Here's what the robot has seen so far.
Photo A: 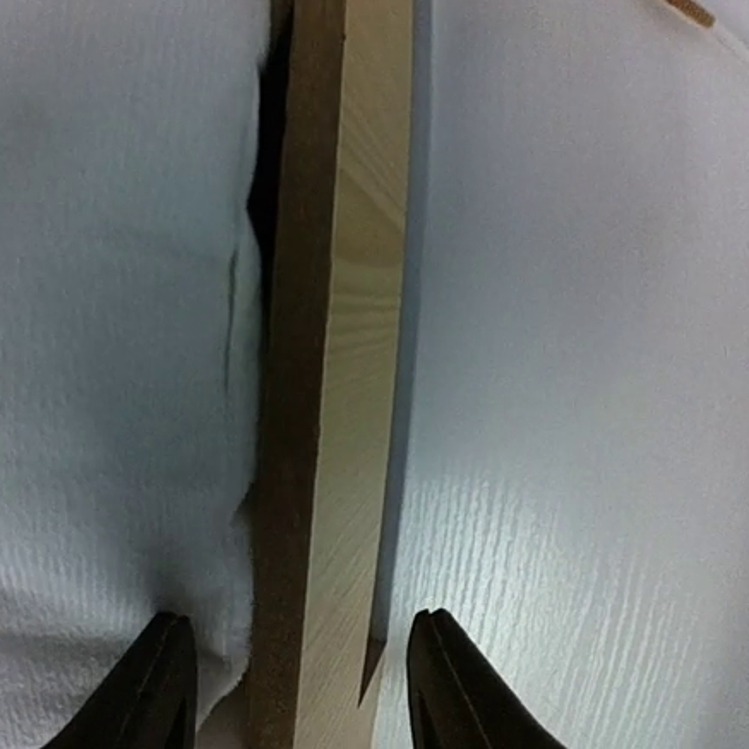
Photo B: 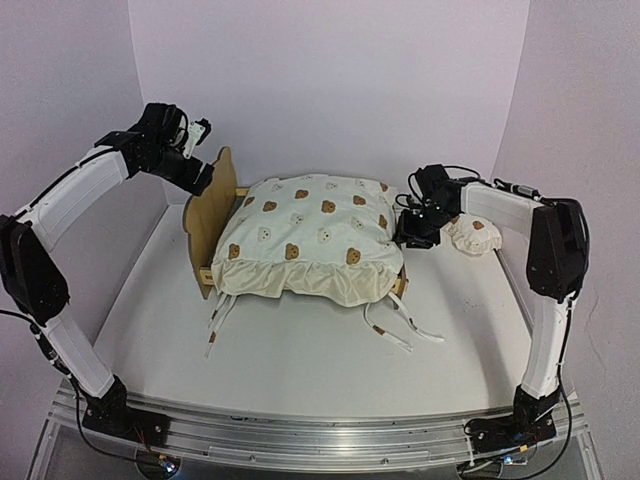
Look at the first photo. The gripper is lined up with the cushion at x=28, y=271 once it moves 4 cm to the left and 6 cm up.
